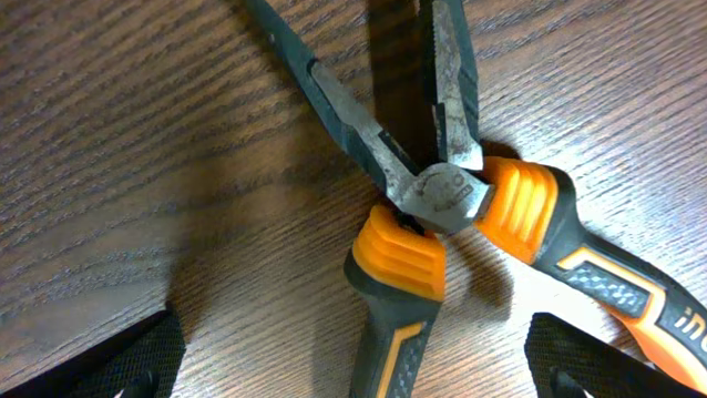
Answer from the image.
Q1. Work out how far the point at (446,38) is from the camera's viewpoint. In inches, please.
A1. 2.5 inches

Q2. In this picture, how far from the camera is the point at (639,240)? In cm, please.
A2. 9.9 centimeters

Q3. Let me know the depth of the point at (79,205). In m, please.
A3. 0.084 meters

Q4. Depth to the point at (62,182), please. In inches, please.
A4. 3.2 inches

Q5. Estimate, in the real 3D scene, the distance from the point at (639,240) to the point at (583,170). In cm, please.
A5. 2.9 centimeters

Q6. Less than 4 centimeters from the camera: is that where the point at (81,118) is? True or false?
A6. False

